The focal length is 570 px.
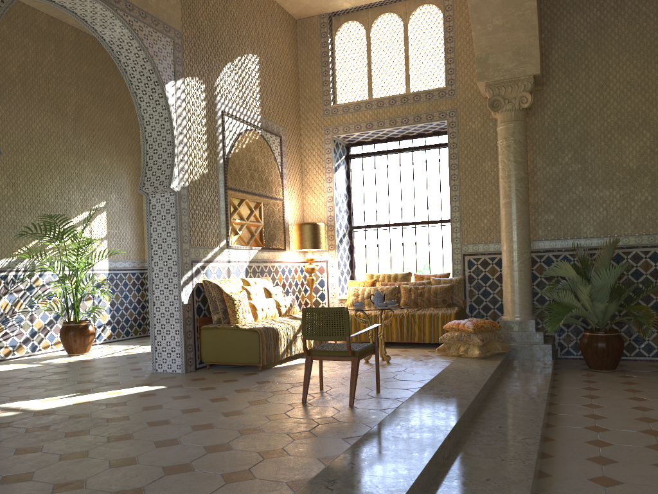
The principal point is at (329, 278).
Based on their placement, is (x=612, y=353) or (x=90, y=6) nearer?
(x=90, y=6)

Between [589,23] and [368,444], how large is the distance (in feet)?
34.4

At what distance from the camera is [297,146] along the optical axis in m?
14.1

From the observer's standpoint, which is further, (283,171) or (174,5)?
(283,171)

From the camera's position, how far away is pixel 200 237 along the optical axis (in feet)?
33.7

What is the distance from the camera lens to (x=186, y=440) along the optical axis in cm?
573

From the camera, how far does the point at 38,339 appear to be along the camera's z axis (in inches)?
511

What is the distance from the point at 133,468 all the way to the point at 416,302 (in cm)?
837

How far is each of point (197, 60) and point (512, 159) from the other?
637 centimetres

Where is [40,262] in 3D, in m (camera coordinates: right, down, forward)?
(-6.63, -0.37, 13.09)

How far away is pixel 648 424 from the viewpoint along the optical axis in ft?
23.0

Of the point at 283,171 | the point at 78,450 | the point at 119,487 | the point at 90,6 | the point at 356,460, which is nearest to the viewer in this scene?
the point at 119,487

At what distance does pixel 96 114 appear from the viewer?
14.8 metres

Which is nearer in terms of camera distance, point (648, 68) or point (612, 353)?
point (612, 353)

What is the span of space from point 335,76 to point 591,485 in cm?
1156

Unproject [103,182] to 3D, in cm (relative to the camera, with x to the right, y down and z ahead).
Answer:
(-592, -251, 1492)

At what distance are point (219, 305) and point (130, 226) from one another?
701 centimetres

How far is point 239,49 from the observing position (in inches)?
461

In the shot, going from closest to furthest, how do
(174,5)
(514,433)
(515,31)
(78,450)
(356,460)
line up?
(356,460), (78,450), (514,433), (174,5), (515,31)

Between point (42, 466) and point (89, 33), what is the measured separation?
42.4 ft

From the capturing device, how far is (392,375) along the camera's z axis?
8811 millimetres

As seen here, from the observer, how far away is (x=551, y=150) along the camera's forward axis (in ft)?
39.4

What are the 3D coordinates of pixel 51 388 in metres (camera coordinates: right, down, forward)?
(-4.31, 1.70, 8.85)
